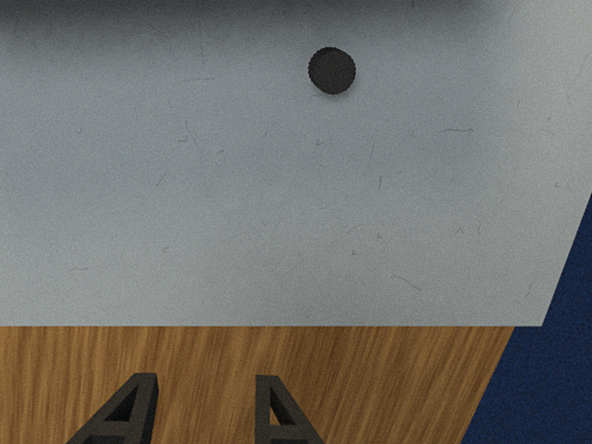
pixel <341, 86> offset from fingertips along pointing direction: 20.4 centimeters
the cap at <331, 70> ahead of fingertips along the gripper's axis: 20.5 centimeters
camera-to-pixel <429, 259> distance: 35.1 centimeters
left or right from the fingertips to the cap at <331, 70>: right
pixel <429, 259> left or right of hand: right
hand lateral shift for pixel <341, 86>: right: 4.9 centimeters
